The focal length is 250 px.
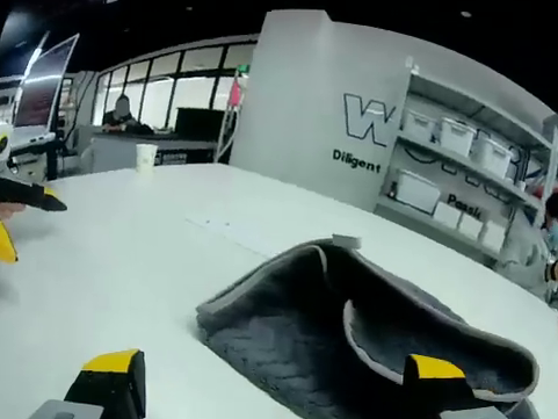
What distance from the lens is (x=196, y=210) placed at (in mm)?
463

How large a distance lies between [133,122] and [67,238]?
2771mm

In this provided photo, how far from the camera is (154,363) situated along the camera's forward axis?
0.452 feet

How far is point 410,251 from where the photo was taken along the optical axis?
55.9 centimetres

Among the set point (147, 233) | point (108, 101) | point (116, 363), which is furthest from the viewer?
point (108, 101)

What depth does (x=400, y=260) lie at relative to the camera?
18.90 inches

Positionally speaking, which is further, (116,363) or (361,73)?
(361,73)

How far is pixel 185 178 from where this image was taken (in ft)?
2.302

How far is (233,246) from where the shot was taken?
0.356 meters

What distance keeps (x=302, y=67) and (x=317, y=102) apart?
0.451 m

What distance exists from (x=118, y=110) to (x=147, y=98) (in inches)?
84.26

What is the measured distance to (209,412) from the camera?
0.374 ft

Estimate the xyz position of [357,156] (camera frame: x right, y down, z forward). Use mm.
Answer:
(812, -567, 2426)

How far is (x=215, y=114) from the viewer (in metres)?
3.196

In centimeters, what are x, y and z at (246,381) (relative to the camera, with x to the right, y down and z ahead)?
(-2.3, 12.5, 14.7)

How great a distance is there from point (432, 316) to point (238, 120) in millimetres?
2726

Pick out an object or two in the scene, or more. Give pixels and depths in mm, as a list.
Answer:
- white table [114, 281]: 209 mm
- grey folded towel [369, 351]: 140 mm

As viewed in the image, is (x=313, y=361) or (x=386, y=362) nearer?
(x=386, y=362)
